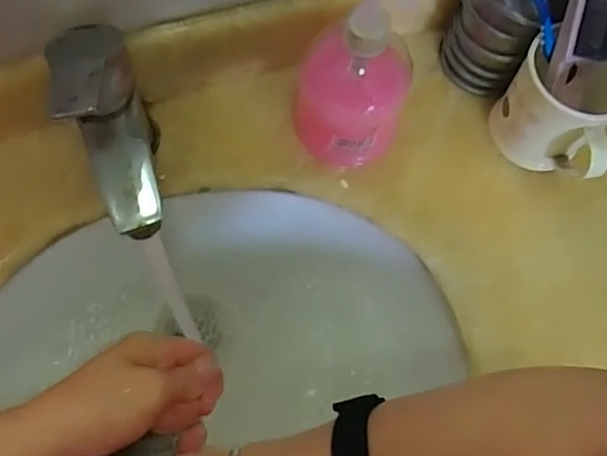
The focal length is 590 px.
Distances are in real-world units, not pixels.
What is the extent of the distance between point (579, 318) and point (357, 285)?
18.5 centimetres

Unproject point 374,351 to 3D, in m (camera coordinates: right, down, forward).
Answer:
(0.065, 0.112, 0.535)

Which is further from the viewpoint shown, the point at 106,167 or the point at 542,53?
the point at 542,53

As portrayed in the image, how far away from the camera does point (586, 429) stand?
26.3 cm

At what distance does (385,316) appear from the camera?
53.3cm

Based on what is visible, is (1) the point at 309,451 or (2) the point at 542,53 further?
(2) the point at 542,53

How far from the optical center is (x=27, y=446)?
292mm

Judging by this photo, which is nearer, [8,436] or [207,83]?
[8,436]

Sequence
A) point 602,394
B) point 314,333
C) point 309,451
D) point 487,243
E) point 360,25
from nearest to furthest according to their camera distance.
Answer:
point 602,394 → point 309,451 → point 360,25 → point 487,243 → point 314,333

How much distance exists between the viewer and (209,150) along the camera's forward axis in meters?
0.49

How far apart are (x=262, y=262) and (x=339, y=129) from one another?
0.17 m

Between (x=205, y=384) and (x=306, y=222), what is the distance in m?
0.22

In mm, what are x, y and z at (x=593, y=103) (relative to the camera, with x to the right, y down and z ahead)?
(228, -98, 456)

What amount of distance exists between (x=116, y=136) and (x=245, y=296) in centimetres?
21.5

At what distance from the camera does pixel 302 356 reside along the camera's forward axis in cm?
54.1

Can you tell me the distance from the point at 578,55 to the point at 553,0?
0.04 meters

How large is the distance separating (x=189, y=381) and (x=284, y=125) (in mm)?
232

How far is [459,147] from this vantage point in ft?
1.63

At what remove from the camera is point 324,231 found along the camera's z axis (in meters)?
0.54

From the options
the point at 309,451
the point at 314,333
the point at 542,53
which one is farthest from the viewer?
the point at 314,333

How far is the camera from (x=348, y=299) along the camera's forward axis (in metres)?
0.54

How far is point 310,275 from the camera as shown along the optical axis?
54.5 centimetres

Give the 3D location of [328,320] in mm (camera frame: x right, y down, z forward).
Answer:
(23, 85, 541)
